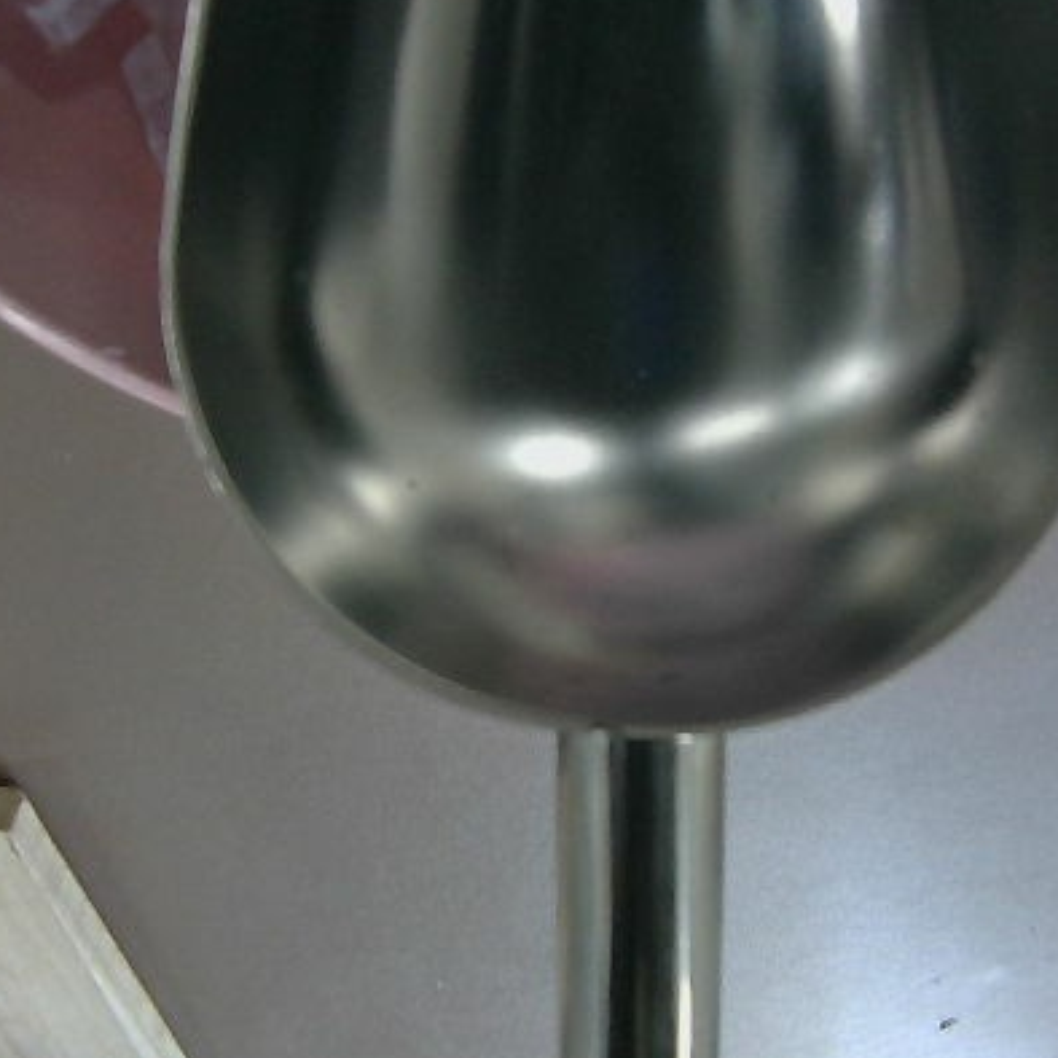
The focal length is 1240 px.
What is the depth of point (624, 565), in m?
0.12
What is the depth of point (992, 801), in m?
0.38
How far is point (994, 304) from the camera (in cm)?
12.2
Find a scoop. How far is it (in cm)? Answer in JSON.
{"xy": [645, 251], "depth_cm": 11.3}
